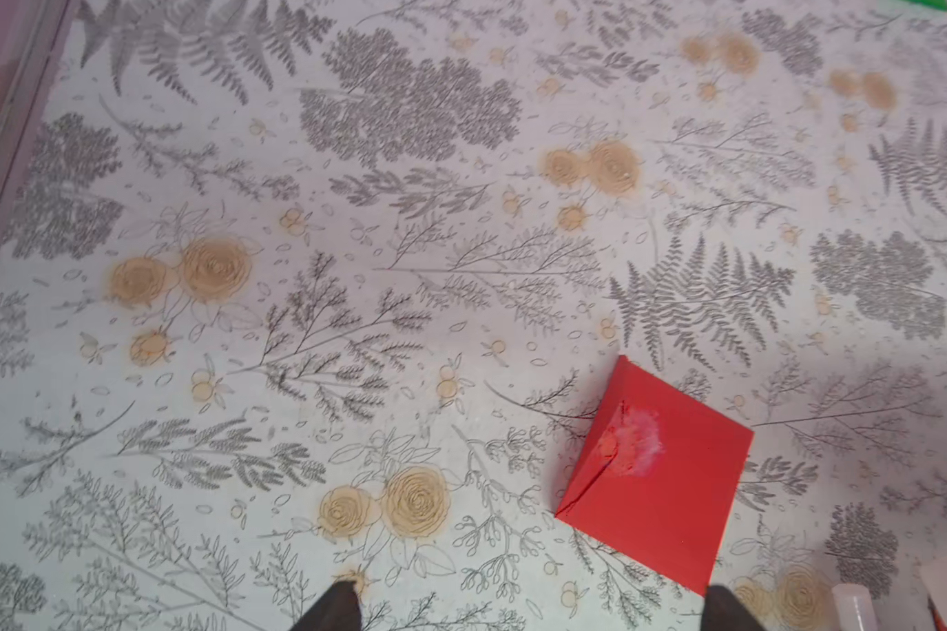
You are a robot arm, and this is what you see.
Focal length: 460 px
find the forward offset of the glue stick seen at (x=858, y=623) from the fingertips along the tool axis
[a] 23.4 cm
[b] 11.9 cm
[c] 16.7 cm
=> [b]
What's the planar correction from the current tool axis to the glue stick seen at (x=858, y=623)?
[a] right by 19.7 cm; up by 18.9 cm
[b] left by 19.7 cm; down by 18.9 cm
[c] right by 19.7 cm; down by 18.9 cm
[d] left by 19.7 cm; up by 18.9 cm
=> [c]
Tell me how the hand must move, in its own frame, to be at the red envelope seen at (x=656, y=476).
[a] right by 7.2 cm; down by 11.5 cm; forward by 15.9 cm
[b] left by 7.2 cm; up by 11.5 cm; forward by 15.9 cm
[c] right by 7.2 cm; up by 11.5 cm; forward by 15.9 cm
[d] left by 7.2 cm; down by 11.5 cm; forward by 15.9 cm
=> [a]
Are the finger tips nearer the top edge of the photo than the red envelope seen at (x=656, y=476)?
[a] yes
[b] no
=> [b]
